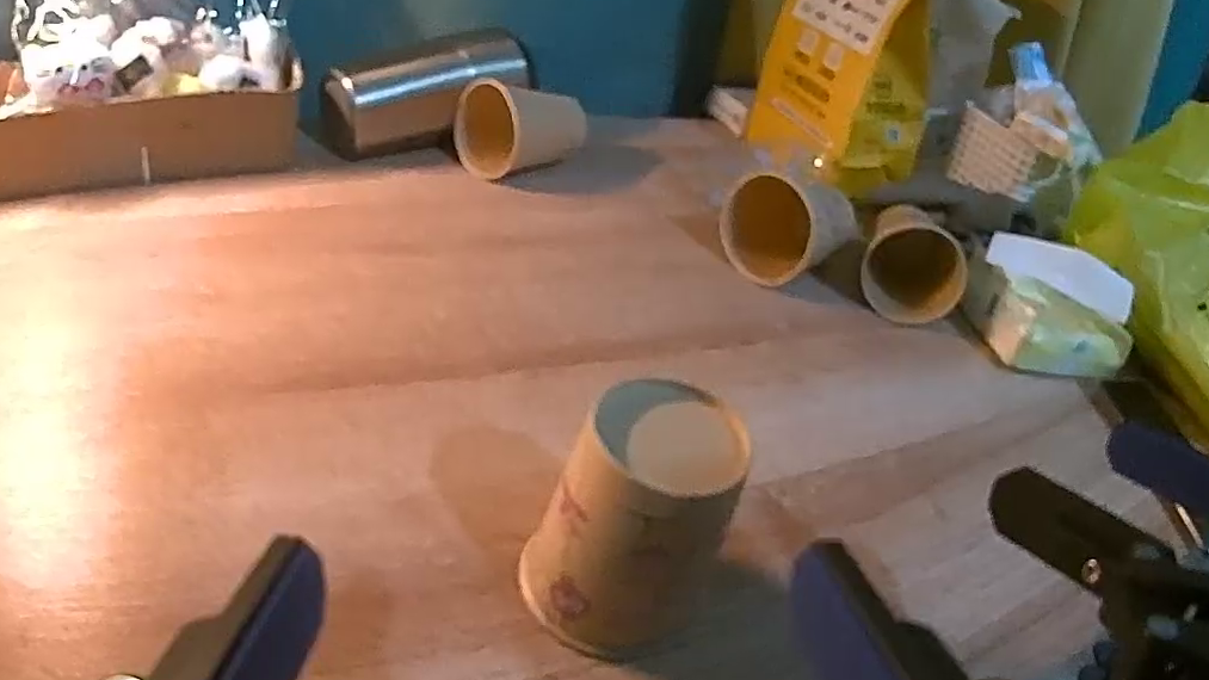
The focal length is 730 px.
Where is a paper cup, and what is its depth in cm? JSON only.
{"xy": [645, 504], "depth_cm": 21.0}
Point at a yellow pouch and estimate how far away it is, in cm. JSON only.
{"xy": [850, 50], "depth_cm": 53.7}
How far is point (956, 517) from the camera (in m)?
0.33
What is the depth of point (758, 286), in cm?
47.4
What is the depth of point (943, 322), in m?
0.48
